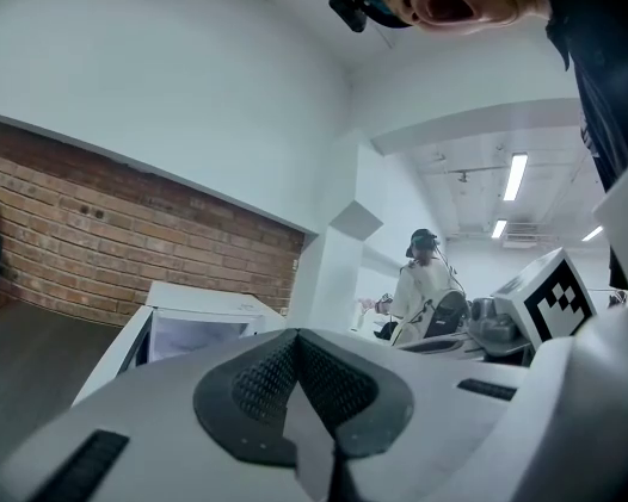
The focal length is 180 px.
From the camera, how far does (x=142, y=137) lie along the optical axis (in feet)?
1.363

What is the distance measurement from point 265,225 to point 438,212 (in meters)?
4.185

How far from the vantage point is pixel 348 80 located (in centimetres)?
130.8

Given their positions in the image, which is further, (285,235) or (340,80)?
(340,80)

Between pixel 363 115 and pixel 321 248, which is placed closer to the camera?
pixel 321 248

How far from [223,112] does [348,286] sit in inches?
48.21

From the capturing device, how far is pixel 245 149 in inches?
28.30

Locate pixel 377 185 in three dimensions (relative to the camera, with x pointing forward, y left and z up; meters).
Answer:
(1.146, -0.435, 0.437)

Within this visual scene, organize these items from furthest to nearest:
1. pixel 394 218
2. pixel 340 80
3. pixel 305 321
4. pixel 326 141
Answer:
pixel 394 218 > pixel 340 80 > pixel 326 141 > pixel 305 321

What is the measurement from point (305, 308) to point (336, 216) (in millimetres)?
563

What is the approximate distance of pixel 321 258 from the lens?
1.032 meters

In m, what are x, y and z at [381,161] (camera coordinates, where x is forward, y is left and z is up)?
(1.191, -0.497, 0.641)

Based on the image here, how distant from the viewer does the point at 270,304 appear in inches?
40.22

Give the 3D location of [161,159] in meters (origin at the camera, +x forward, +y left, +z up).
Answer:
(0.481, 0.554, 0.339)

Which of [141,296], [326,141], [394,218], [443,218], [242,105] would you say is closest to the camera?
[141,296]

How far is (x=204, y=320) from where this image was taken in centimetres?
44.1

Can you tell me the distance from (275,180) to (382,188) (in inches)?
30.17

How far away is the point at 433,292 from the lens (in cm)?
90.4

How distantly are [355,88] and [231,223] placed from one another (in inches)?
65.22

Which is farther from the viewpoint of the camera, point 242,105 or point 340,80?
point 340,80

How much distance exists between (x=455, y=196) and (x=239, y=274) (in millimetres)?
3915

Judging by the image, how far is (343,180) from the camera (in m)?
1.034

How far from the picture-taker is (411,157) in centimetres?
232.7
